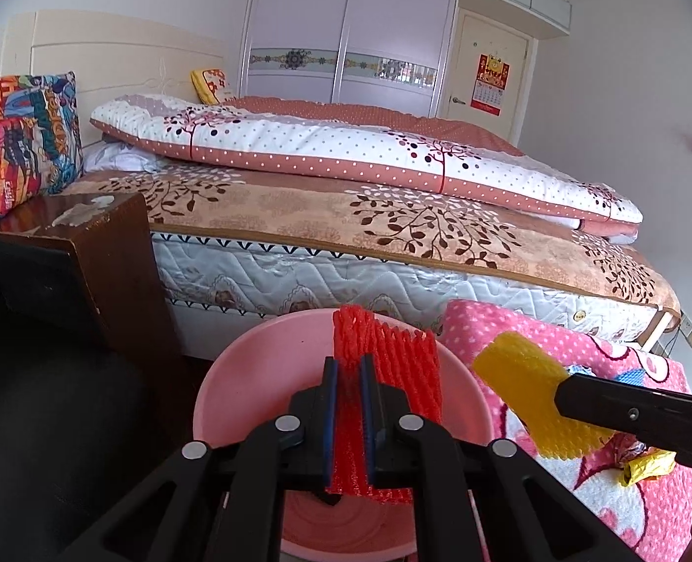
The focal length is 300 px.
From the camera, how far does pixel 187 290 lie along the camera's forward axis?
56.7cm

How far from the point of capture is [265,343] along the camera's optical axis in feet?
0.865

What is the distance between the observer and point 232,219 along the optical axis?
506 millimetres

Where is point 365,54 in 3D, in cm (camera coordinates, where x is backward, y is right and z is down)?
(-206.4, 16.5, -193.6)

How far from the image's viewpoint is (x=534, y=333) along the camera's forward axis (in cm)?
33.4

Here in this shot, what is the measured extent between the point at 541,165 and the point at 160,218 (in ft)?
4.747

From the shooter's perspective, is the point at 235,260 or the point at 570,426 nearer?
the point at 570,426

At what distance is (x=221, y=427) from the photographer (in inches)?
7.81

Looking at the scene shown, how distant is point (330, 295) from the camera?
0.572 meters

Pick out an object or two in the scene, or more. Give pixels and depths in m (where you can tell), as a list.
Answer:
- red net (387,371)
- pink bin (249,391): 0.250 m

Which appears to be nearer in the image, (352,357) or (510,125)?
(352,357)

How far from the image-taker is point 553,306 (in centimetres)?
58.5

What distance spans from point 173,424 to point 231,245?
1.436 feet

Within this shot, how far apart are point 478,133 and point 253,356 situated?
1746 millimetres

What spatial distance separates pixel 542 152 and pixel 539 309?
281.1 cm

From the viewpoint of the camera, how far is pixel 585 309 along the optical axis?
0.590m

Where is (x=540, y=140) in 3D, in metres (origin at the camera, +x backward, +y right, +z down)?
(-2.477, 2.036, -1.488)

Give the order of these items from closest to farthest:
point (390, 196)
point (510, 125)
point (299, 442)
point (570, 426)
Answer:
point (299, 442)
point (570, 426)
point (390, 196)
point (510, 125)
